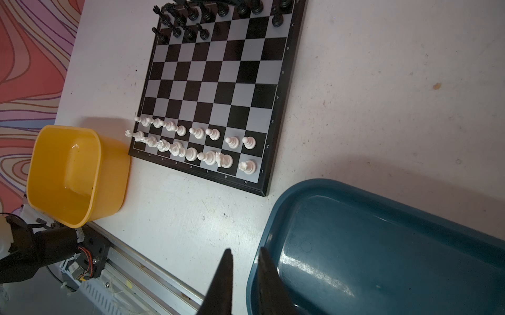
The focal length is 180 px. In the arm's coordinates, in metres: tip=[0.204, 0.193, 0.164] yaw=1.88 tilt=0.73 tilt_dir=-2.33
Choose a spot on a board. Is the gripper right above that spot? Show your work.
Board: at (218, 81)
Spot straight below the gripper: (278, 222)
Error right in the picture ≈ -0.095 m
Error up in the picture ≈ 0.190 m
Picture right, in the arm's axes = (cos(yaw), sin(yaw)) = (cos(1.88), sin(1.88)) = (-0.304, 0.953)
Picture up, in the arm's axes = (-sin(yaw), cos(yaw)) = (-0.953, -0.304)
Move = error right × picture right + error up × picture up = -0.095 × (-0.304, 0.953) + 0.190 × (-0.953, -0.304) = (-0.152, -0.148) m
Goal = tip + move = (0.204, 0.193) + (-0.152, -0.148) = (0.052, 0.045) m
Length of the move = √((-0.152)² + (-0.148)²) = 0.212 m
Lined up (within 0.02 m)? 0.212 ≥ 0.02, so no
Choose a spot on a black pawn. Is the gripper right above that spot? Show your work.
Black pawn: at (163, 38)
Spot straight below the gripper: (278, 222)
Error right in the picture ≈ -0.211 m
Error up in the picture ≈ 0.295 m
Picture right, in the arm's axes = (cos(yaw), sin(yaw)) = (cos(1.88), sin(1.88)) = (-0.304, 0.953)
Picture up, in the arm's axes = (-sin(yaw), cos(yaw)) = (-0.953, -0.304)
Move = error right × picture right + error up × picture up = -0.211 × (-0.304, 0.953) + 0.295 × (-0.953, -0.304) = (-0.217, -0.291) m
Goal = tip + move = (0.204, 0.193) + (-0.217, -0.291) = (-0.013, -0.098) m
Length of the move = √((-0.217)² + (-0.291)²) = 0.363 m
Lined up (within 0.02 m)? 0.363 ≥ 0.02, so no
